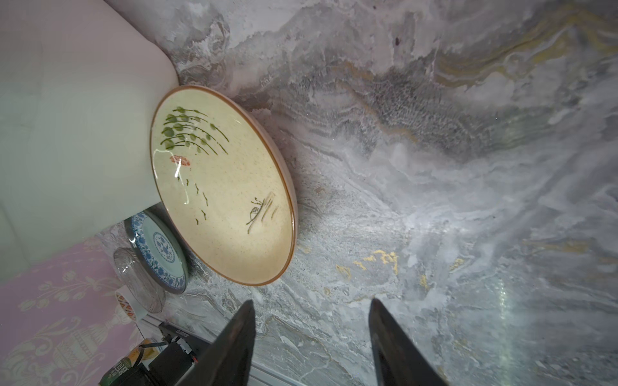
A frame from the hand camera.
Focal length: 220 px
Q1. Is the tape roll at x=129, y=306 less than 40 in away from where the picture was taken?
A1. Yes

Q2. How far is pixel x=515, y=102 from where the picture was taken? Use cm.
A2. Roughly 10.8 cm

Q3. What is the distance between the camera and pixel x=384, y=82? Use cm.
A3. Roughly 13.2 cm

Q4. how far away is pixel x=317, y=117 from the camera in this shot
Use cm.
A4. Roughly 15.9 cm

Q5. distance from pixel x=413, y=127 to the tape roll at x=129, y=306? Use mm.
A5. Roughly 751 mm

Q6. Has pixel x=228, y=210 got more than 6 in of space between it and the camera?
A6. Yes

